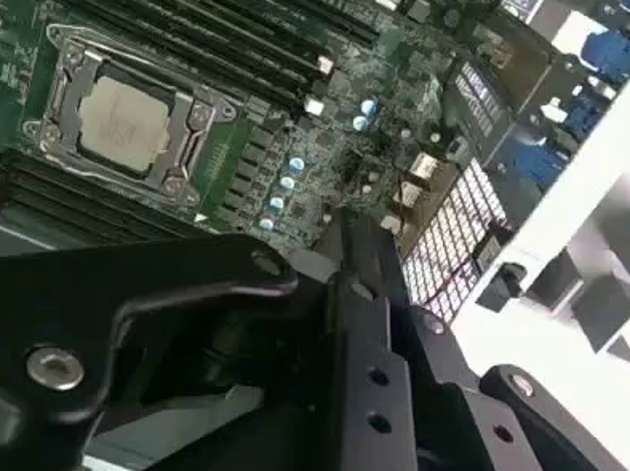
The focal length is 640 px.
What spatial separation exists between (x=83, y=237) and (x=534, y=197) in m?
0.267

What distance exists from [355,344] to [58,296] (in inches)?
1.75

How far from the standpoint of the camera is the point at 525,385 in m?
0.121

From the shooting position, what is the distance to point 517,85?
241mm

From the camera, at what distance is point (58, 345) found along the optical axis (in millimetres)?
77

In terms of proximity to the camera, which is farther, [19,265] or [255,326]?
[255,326]

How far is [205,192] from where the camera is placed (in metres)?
0.367

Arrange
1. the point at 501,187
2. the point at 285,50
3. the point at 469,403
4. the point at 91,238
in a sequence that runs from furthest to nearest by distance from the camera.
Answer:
the point at 91,238, the point at 285,50, the point at 501,187, the point at 469,403

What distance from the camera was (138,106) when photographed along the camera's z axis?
0.337 m

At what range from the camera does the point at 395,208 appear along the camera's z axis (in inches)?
13.66

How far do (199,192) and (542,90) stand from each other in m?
0.206

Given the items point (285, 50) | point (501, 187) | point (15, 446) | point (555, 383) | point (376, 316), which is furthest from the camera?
point (555, 383)

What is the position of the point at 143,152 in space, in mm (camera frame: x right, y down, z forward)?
(-94, -45, 349)

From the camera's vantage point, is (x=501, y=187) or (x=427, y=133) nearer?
(x=501, y=187)

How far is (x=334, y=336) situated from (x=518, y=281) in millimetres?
129

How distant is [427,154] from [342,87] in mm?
57

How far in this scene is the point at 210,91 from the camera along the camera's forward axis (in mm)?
338

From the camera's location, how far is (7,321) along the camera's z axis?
7.6 centimetres

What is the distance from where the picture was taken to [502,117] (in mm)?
241

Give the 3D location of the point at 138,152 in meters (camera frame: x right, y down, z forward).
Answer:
(-0.096, -0.045, 0.349)

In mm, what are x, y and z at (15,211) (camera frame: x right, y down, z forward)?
(-177, -14, 373)

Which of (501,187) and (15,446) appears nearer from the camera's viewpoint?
(15,446)

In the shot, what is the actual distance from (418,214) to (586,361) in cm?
19.0
